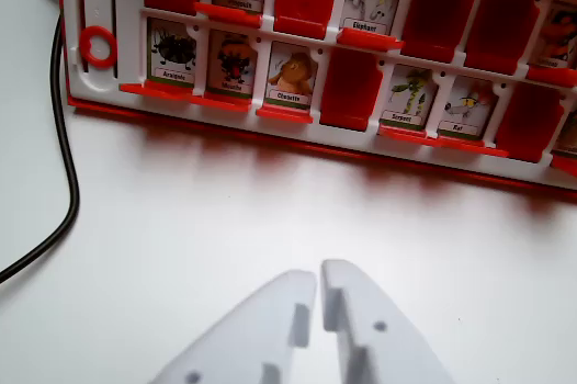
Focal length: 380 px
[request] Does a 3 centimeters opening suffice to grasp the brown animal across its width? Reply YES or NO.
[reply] YES
